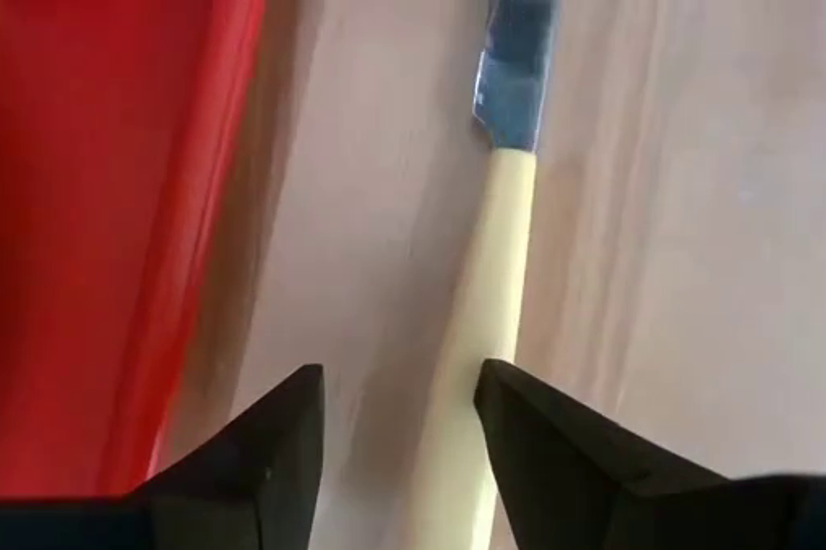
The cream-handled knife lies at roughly 10 cm from the camera.
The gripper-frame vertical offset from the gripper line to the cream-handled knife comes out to 3 cm down.
